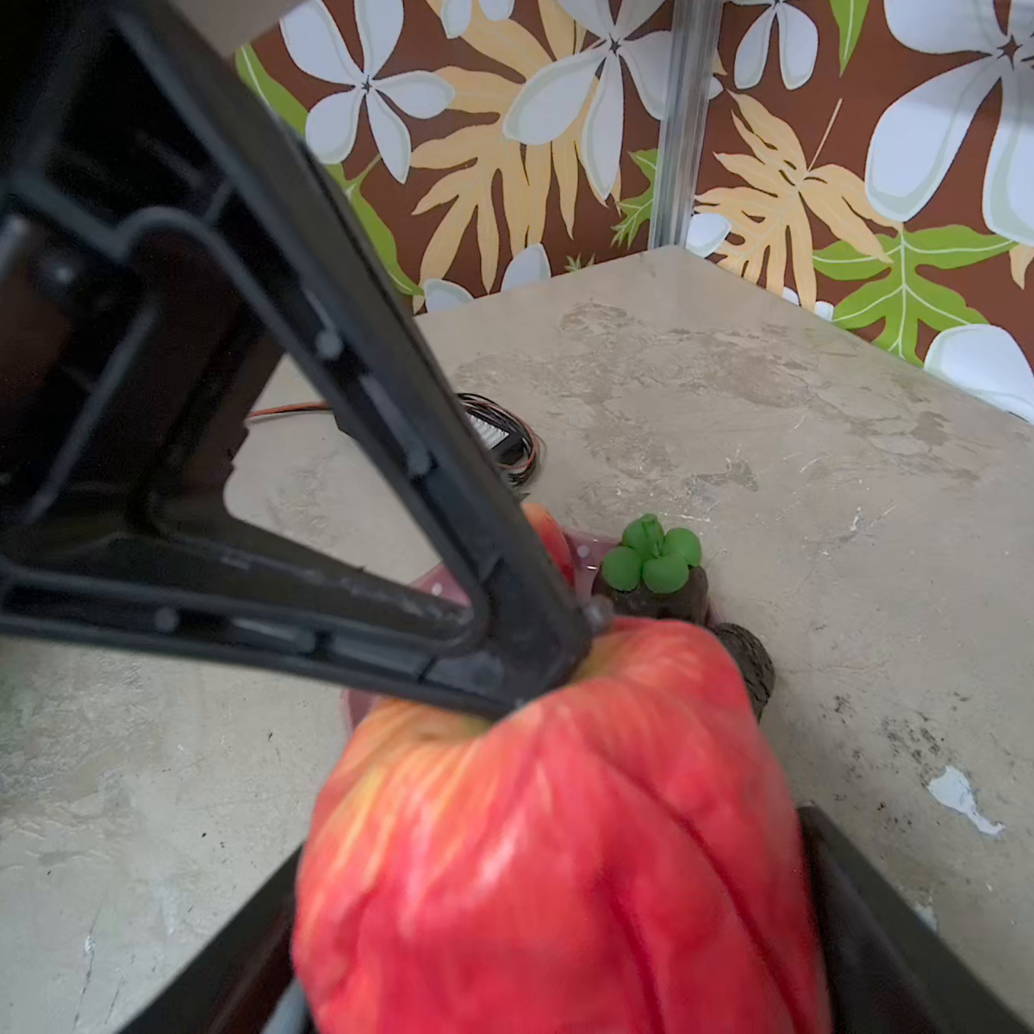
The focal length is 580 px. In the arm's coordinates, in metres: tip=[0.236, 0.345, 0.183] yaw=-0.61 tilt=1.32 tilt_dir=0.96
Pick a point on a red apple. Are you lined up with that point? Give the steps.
Red apple: at (547, 850)
Where the gripper would land if lowered vertically: (567, 847)
Offset right in the picture ≈ -0.003 m
Offset up in the picture ≈ -0.014 m
Picture right, in the arm's axes = (cos(yaw), sin(yaw)) = (cos(-0.61), sin(-0.61)) = (0.820, -0.573)
Picture up, in the arm's axes = (-sin(yaw), cos(yaw)) = (0.573, 0.820)
Move = offset right * picture right + offset up * picture up = -0.003 * (0.820, -0.573) + (-0.014) * (0.573, 0.820) = (-0.010, -0.010) m
Target = tip + move = (0.236, 0.345) + (-0.010, -0.010) = (0.226, 0.335) m
Distance to move = sqrt((-0.010)^2 + (-0.010)^2) = 0.014 m
Lined up (within 0.02 m)? 0.014 < 0.02, so yes
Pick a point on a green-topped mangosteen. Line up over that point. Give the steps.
Green-topped mangosteen: at (652, 560)
Where the gripper would land if lowered vertically: (567, 847)
Offset right in the picture ≈ 0.041 m
Offset up in the picture ≈ 0.156 m
Picture right, in the arm's axes = (cos(yaw), sin(yaw)) = (cos(-0.61), sin(-0.61)) = (0.820, -0.573)
Picture up, in the arm's axes = (-sin(yaw), cos(yaw)) = (0.573, 0.820)
Move = offset right * picture right + offset up * picture up = 0.041 * (0.820, -0.573) + 0.156 * (0.573, 0.820) = (0.123, 0.104) m
Target = tip + move = (0.236, 0.345) + (0.123, 0.104) = (0.359, 0.449) m
Distance to move = sqrt(0.123^2 + 0.104^2) = 0.161 m
Lined up before moving (within 0.02 m)? 0.161 >= 0.02, so no
